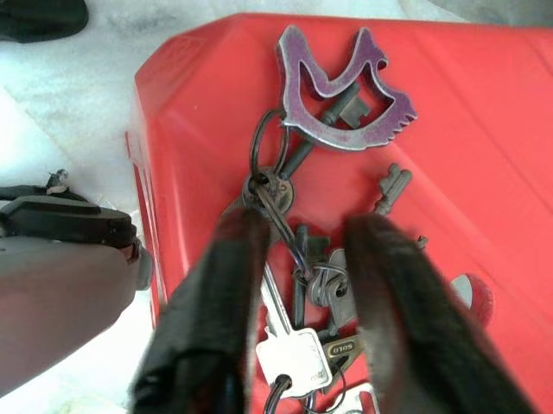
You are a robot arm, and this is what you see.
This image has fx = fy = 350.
Prompt: Compute the depth difference, pixel <508, 90> minus pixel <276, 209>. A rough figure will do.
Response: 3 cm.

Prompt: camera to the purple bird-shaped fob at <338, 103> distance pls
A rough figure will do.
Response: 11 cm.

Prompt: What depth does the camera see pixel <467, 263> at? A rough figure will do.
Response: 13 cm.

